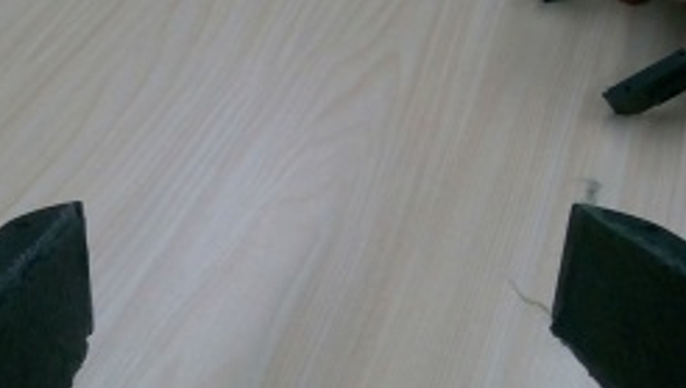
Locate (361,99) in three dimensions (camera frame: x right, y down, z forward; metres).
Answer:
(0.009, -0.051, 0.331)

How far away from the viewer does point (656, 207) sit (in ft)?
1.02

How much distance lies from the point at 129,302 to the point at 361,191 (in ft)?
0.39

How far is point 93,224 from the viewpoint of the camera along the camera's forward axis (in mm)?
272

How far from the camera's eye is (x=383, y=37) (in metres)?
0.36

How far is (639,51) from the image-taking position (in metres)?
0.37

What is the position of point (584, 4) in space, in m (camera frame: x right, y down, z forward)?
(0.147, -0.117, 0.393)

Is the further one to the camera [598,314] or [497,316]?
[497,316]

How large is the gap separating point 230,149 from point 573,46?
0.21m

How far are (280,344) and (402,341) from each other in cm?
5.1

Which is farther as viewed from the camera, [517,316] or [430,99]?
[430,99]

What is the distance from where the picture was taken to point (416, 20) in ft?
1.22

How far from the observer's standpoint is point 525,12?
38.4cm

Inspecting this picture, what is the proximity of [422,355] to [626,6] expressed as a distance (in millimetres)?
268

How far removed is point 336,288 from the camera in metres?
0.27

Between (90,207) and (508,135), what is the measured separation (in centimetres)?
21.4

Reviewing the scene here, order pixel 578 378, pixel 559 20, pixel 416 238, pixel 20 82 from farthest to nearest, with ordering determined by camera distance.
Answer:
pixel 559 20
pixel 20 82
pixel 416 238
pixel 578 378

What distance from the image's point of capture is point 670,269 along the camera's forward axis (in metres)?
0.08

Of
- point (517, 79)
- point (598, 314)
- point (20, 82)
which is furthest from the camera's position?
point (517, 79)

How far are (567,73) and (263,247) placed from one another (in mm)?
202

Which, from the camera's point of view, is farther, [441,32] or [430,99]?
[441,32]

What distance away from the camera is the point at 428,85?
0.34 meters

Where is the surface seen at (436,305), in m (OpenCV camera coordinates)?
(0.039, 0.048, 0.268)
